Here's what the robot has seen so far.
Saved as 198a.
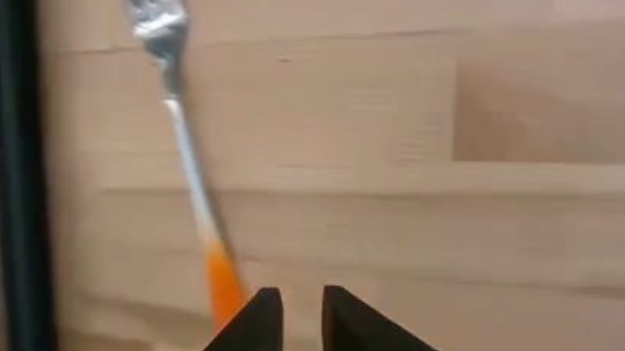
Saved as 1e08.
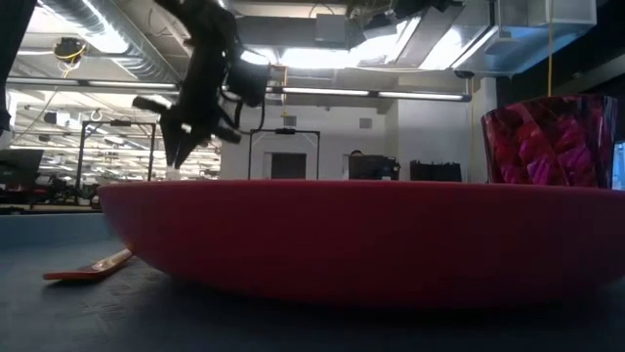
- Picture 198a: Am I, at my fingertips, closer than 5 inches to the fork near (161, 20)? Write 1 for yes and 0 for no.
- 0
